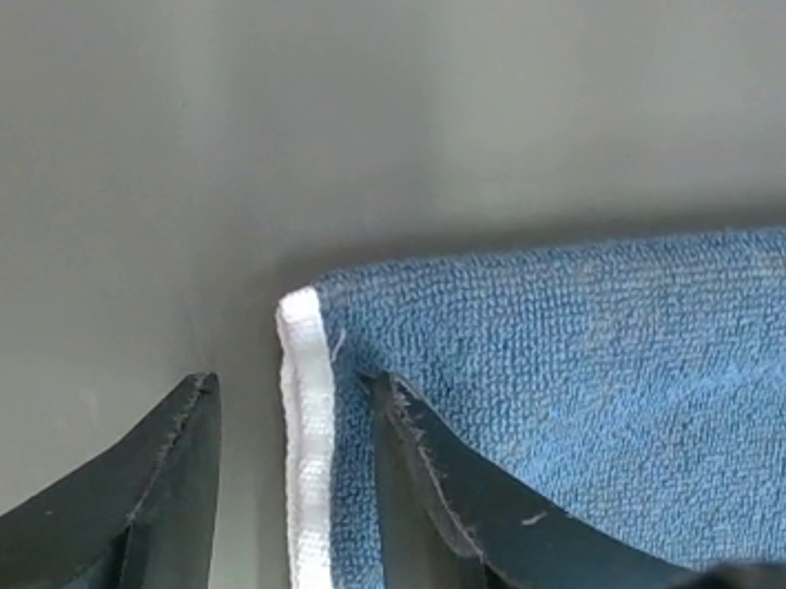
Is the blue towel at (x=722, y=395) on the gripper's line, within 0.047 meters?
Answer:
no
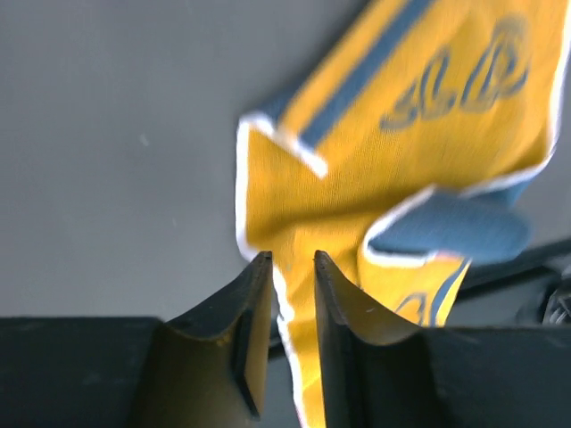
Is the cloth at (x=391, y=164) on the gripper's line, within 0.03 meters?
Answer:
no
